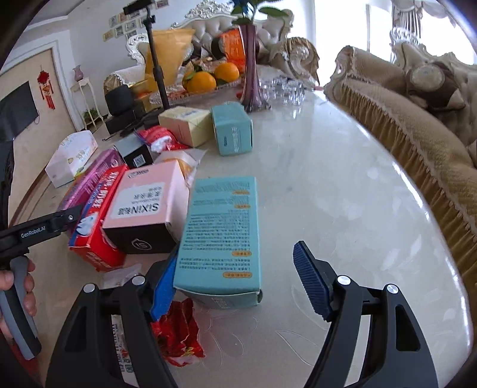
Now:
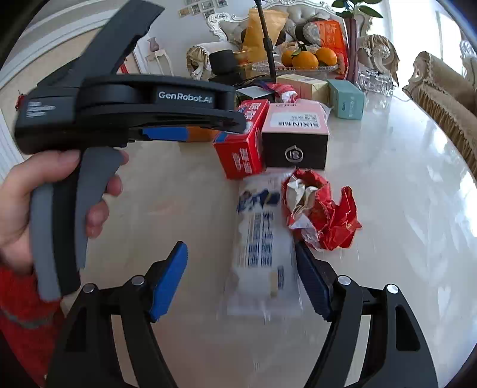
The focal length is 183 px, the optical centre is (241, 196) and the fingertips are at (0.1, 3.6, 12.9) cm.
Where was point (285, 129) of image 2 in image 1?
[121, 222]
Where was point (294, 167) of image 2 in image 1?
[149, 254]
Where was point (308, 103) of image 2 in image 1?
[163, 162]
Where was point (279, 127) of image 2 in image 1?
[118, 218]
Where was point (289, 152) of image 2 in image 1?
[135, 243]
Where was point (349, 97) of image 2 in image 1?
[231, 129]
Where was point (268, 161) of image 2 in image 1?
[126, 249]
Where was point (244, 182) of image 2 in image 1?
[103, 280]
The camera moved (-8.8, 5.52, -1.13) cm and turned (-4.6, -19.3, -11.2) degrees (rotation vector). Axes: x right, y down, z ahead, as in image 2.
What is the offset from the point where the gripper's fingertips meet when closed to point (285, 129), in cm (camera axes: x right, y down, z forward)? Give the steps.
Match in image 1: (121, 222)
Lens distortion: too large to triangulate
Estimated depth ≈ 15.3 cm
Right of the camera ≈ 4.0 cm
Down from the camera ≈ -5.9 cm
From the fingertips = (right, down, depth) − fingertips = (4.0, -5.9, 15.3) − (0.1, 3.6, 12.9) = (3.9, -9.5, 2.4) cm
Between the fingers? no
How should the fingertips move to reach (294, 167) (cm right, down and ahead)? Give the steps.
Match in image 1: (149, 254)
Lens distortion: too large to triangulate
Estimated depth ≈ 17.3 cm
Right of the camera ≈ 5.2 cm
Down from the camera ≈ -2.8 cm
From the fingertips = (right, down, depth) − fingertips = (5.2, -2.8, 17.3) − (0.1, 3.6, 12.9) = (5.1, -6.4, 4.4) cm
Between the fingers? no
